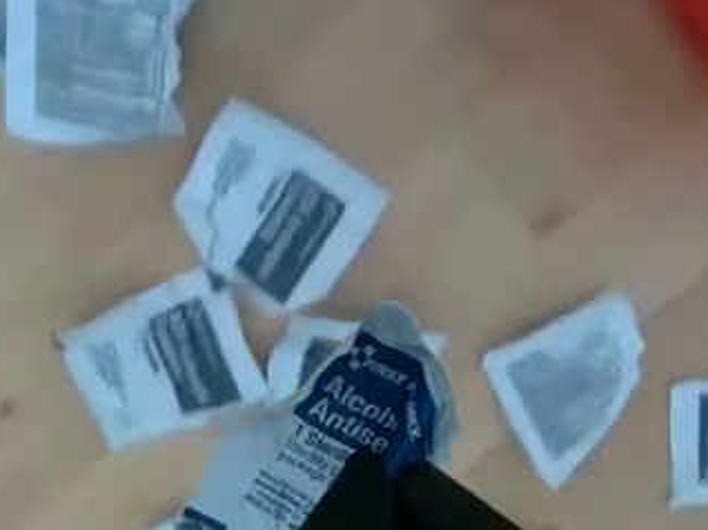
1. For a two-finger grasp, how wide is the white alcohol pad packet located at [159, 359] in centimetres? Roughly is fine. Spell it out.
five centimetres
